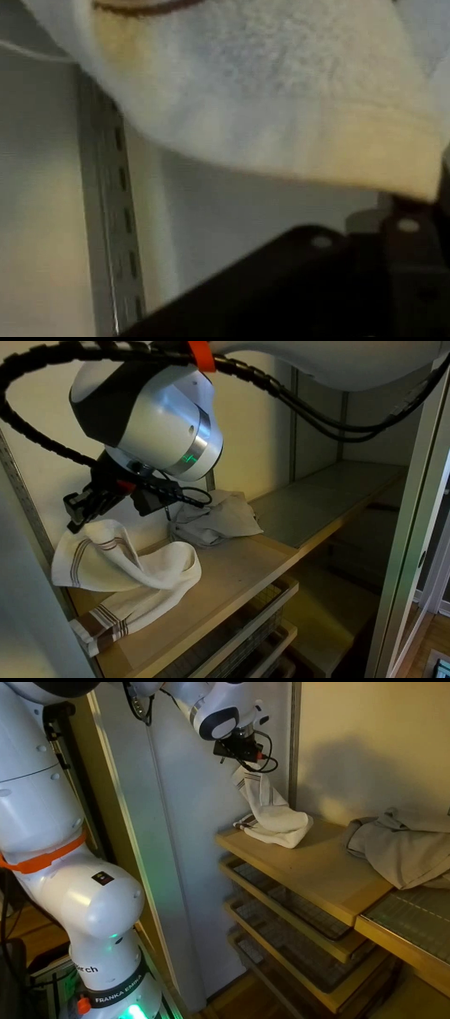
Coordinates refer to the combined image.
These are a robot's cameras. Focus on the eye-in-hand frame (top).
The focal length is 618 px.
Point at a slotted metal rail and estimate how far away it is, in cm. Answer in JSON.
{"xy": [111, 207], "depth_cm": 47.6}
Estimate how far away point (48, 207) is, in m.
0.46
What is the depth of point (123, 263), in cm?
46.1
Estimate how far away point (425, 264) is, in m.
0.11
